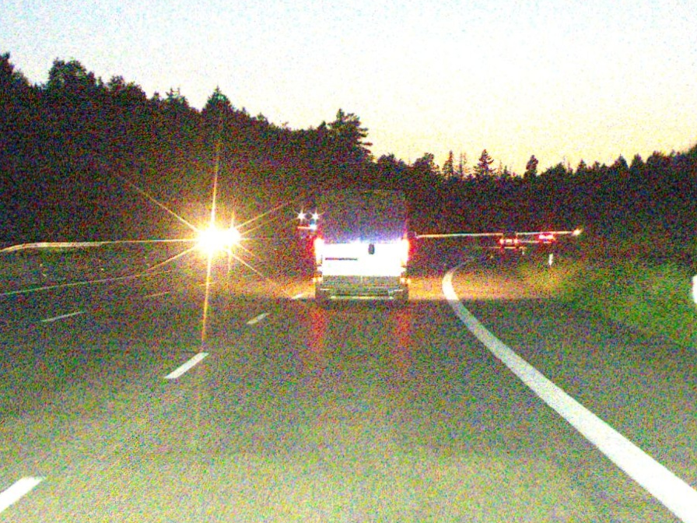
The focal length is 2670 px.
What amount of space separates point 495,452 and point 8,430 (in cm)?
397

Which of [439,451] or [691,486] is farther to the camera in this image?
[439,451]

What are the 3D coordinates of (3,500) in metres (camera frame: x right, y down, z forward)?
(-1.99, 1.37, 15.41)

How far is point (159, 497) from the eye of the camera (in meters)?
15.7

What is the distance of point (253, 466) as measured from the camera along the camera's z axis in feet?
58.7

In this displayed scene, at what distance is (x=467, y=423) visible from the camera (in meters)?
22.1

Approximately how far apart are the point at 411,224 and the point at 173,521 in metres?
40.9

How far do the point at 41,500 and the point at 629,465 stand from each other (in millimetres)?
4537

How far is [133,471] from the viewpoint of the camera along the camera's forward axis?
17.6m

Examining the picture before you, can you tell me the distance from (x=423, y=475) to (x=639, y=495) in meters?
1.75

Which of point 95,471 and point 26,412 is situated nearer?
point 95,471

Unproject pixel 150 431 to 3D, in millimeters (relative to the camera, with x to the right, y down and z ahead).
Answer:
(-1546, 1318, 20776)

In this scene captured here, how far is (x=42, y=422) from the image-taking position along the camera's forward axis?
71.6ft

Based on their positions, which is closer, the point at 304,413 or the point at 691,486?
the point at 691,486

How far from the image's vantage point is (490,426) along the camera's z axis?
21570 mm

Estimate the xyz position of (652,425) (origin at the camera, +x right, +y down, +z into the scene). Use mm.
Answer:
(2518, 1350, 22096)

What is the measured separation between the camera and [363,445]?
64.2ft

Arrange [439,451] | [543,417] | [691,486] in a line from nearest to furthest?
[691,486] < [439,451] < [543,417]

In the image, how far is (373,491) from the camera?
16.4 m

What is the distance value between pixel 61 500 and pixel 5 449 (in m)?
3.37

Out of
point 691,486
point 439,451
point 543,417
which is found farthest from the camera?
point 543,417

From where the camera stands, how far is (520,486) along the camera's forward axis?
16724mm

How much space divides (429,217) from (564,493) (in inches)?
1533
